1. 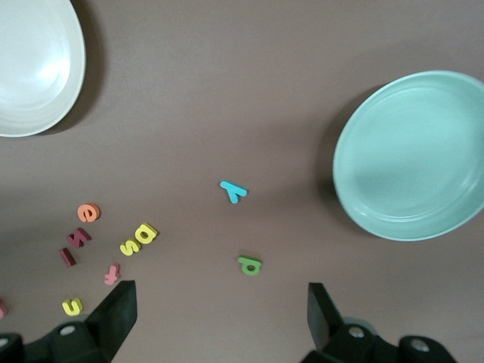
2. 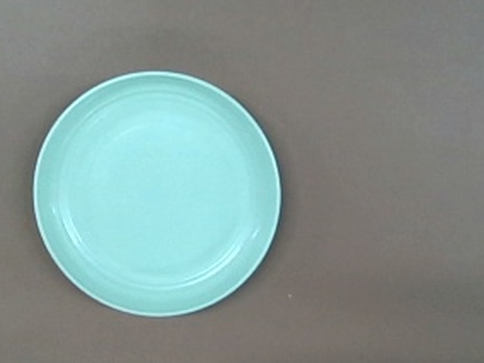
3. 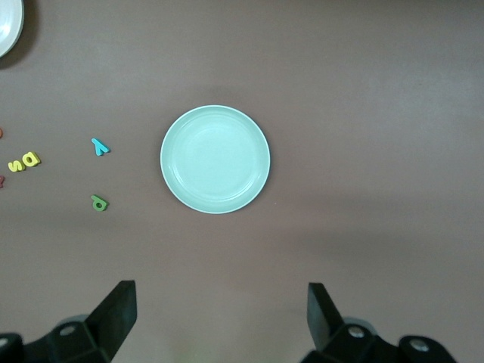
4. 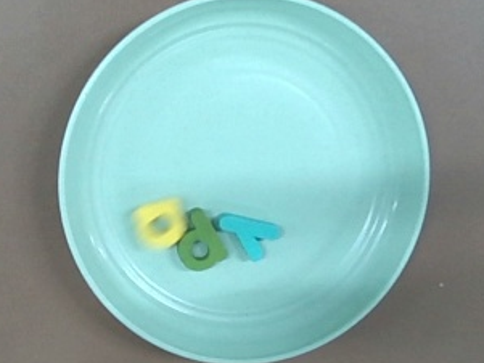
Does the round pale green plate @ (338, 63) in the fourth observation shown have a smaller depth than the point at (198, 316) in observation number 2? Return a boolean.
True
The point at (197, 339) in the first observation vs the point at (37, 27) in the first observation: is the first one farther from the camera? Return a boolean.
True
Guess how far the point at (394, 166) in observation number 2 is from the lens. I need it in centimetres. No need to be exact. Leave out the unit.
56
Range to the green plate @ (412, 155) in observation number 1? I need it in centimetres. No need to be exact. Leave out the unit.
35
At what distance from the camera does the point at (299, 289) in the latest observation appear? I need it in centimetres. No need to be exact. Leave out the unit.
36
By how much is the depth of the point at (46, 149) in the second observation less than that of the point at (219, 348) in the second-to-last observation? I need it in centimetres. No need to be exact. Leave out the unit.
12
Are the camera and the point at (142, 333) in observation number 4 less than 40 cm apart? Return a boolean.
True
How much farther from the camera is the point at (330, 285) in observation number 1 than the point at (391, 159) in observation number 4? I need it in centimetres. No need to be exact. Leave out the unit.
7
